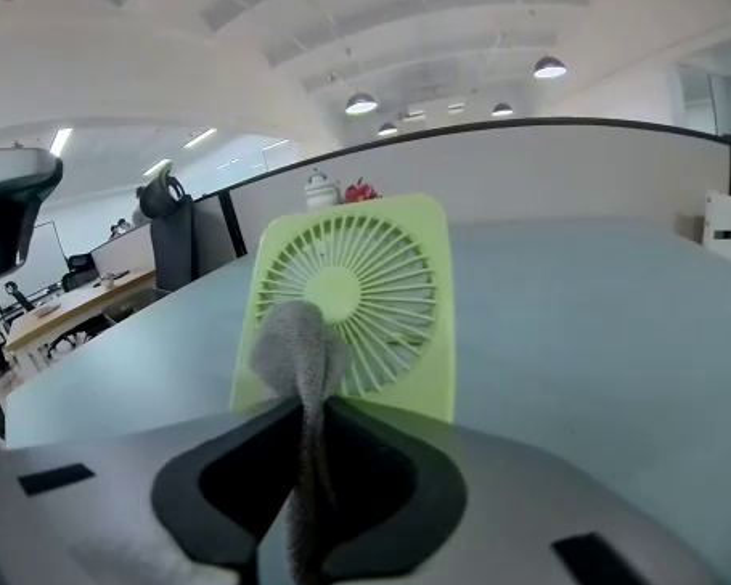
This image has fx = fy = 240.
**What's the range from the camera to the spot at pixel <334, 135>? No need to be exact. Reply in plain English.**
I'd estimate 5.2 metres.

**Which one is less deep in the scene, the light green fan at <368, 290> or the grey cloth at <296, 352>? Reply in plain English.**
The grey cloth is closer to the camera.

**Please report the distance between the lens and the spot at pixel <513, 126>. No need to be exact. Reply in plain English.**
I'd say 0.5 metres.

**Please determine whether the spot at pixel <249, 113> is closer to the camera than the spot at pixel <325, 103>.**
yep

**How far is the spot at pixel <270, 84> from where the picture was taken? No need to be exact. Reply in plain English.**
It's roughly 3.0 metres from the lens.

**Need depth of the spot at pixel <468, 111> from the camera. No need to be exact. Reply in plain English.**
4.5 metres from the camera.

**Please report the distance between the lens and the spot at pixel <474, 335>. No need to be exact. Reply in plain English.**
The depth is 0.2 metres.

